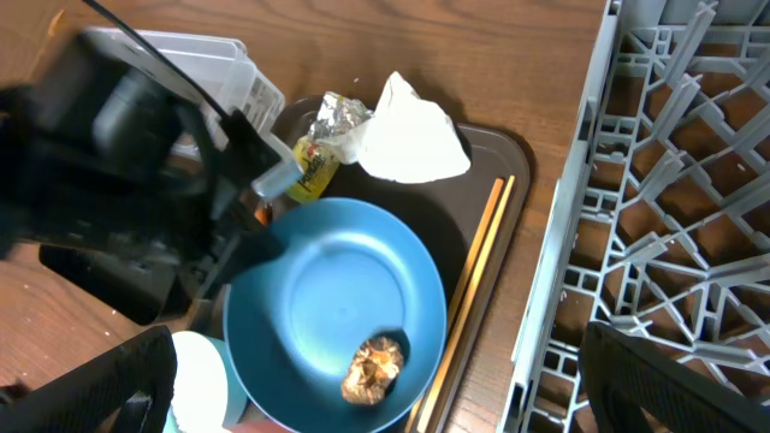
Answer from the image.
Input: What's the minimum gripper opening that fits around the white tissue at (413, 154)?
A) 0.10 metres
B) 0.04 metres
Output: A)
